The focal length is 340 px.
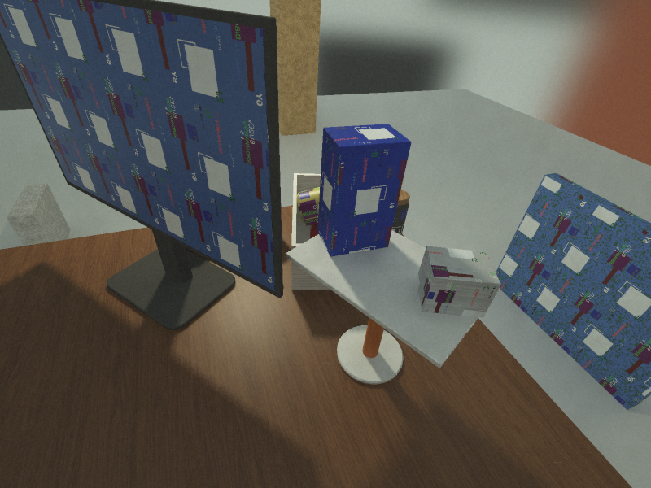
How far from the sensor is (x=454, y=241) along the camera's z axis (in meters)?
2.479

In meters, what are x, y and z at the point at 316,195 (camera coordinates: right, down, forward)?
(-0.018, -0.104, 0.734)

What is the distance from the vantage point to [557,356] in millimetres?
1756

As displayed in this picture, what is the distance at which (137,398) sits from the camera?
527mm

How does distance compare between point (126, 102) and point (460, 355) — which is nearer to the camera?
point (126, 102)

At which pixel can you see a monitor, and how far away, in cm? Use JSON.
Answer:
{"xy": [163, 135], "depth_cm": 46.6}

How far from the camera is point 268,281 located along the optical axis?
0.512m

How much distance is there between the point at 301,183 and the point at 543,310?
165.8cm

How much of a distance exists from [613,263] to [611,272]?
0.043 metres

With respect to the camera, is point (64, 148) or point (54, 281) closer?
point (64, 148)

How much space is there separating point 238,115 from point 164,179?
213mm

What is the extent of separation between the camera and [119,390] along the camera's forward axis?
1.752 feet

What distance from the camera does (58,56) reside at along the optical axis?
1.661ft

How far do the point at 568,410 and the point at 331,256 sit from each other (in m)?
1.663

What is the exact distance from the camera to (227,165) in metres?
0.427

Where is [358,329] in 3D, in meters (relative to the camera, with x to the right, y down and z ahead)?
(0.062, 0.162, 0.643)

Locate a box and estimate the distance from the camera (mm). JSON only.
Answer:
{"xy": [456, 281], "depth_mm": 392}

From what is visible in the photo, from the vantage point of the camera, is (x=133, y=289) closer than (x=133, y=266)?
Yes

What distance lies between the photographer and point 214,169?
445 millimetres
